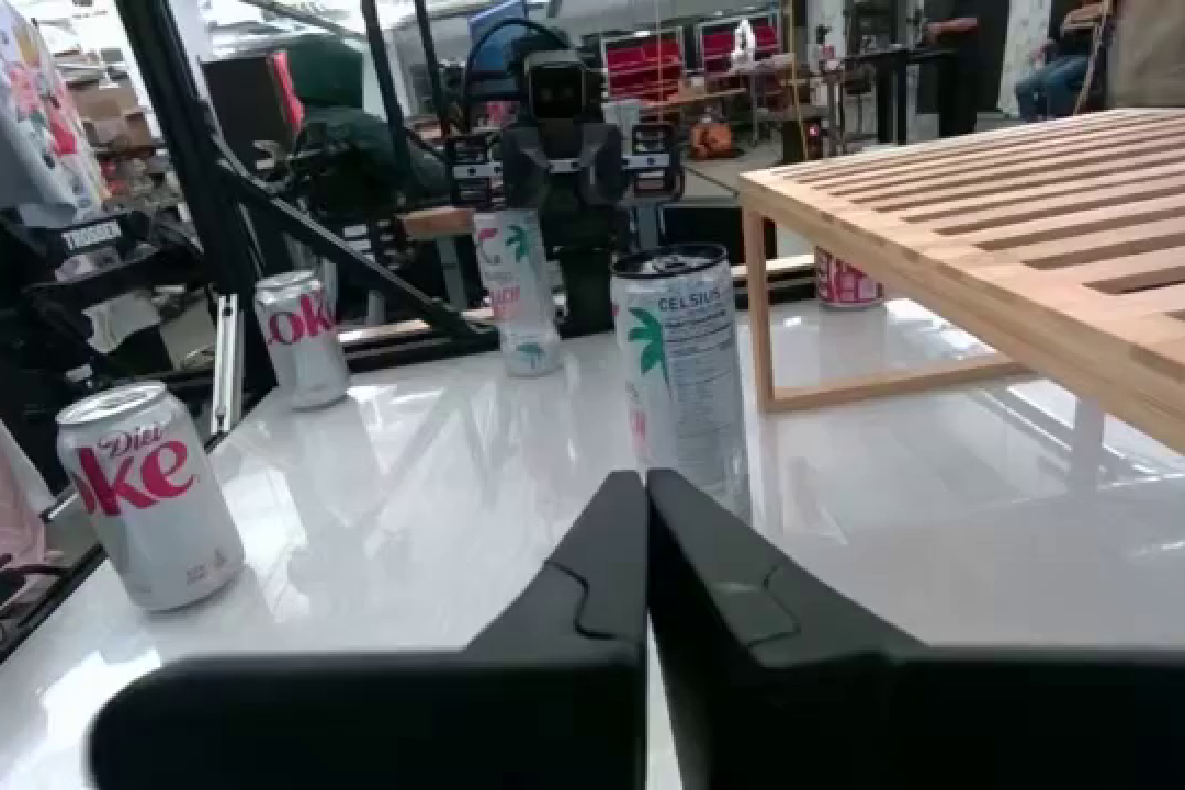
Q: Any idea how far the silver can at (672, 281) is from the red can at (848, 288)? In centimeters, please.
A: Taking depth into account, the silver can at (672, 281) and the red can at (848, 288) are 45.9 centimeters apart.
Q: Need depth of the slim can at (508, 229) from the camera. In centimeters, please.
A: From the lens, the slim can at (508, 229) is about 61.0 centimeters away.
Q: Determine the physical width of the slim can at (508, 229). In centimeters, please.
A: The slim can at (508, 229) is approximately 5.5 centimeters in width.
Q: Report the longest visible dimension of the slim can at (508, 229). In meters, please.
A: Measured along its longest side, the slim can at (508, 229) is about 0.153 meters.
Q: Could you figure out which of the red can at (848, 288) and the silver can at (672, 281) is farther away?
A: Of the red can at (848, 288) and the silver can at (672, 281), the one farther from the camera is the red can.
